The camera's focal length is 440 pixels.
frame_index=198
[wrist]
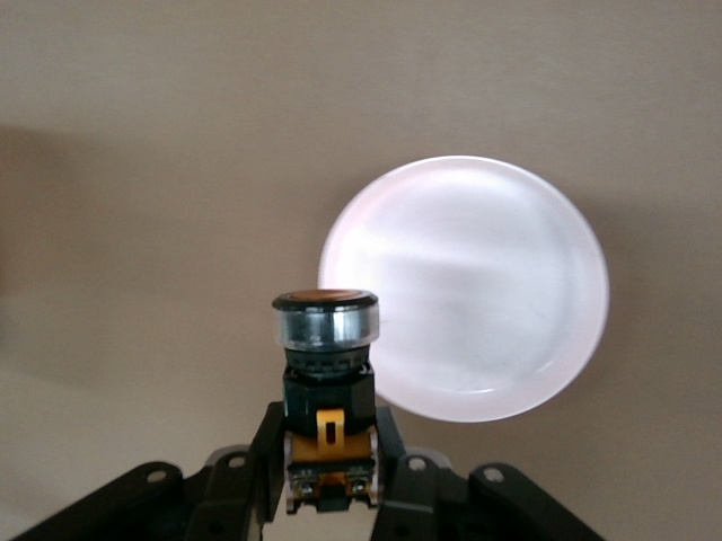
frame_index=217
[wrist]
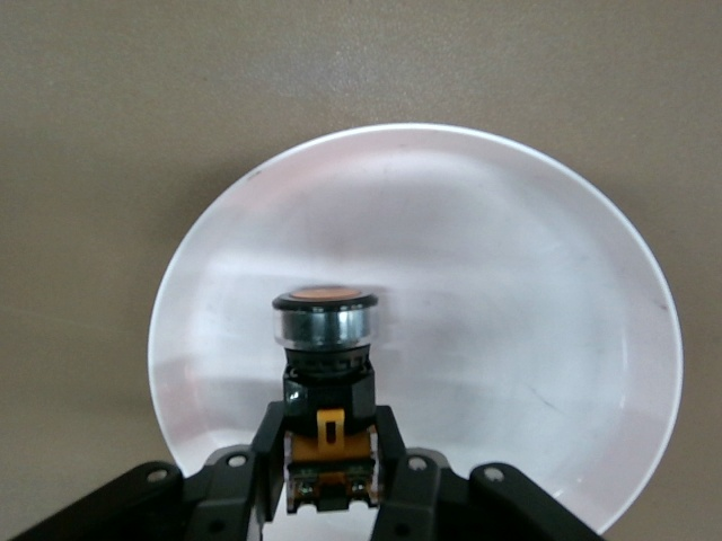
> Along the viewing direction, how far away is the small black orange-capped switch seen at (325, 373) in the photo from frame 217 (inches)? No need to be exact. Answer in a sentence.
I'd say 6 inches.
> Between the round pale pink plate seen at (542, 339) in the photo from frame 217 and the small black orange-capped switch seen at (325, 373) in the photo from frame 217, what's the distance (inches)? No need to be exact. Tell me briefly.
Estimated: 3 inches.
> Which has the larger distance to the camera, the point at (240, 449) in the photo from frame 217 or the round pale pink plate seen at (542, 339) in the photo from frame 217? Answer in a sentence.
The round pale pink plate seen at (542, 339) in the photo from frame 217 is deeper.
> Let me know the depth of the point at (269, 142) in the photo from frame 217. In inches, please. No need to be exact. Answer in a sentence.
It's 6 inches away.
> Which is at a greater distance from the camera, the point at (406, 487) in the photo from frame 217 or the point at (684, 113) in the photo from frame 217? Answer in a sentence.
That would be the point at (684, 113) in the photo from frame 217.
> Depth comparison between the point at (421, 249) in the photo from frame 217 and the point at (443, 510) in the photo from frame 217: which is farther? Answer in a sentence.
The point at (421, 249) in the photo from frame 217 is the farther one.
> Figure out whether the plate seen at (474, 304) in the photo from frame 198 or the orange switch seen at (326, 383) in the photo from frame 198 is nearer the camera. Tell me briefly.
Looks like the orange switch.
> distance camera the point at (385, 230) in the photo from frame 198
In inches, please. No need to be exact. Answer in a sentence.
Its depth is about 12 inches.
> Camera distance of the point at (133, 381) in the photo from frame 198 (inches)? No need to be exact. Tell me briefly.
17 inches, roughly.
